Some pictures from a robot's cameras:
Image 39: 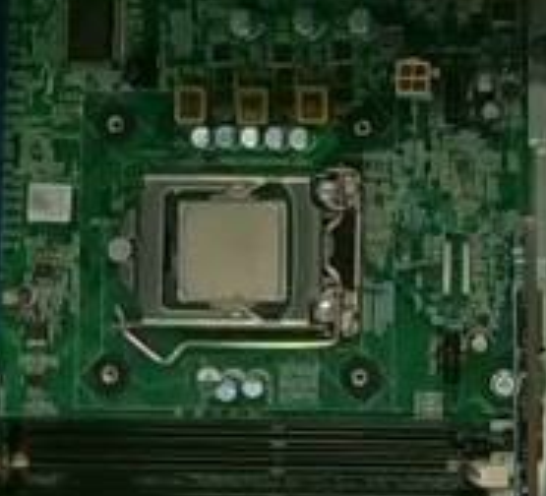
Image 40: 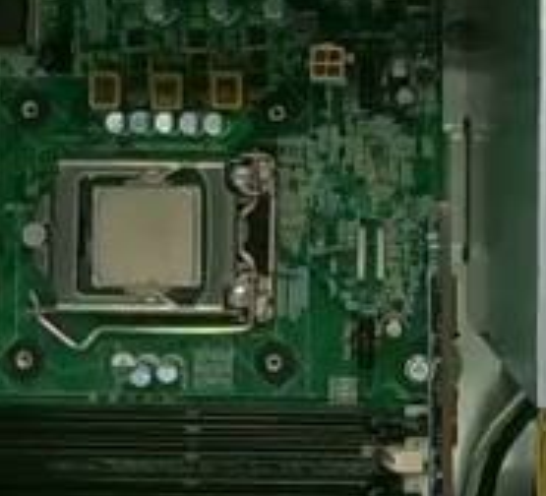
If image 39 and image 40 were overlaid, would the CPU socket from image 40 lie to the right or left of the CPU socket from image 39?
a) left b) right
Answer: a) left
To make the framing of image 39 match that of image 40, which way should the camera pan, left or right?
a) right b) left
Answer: a) right
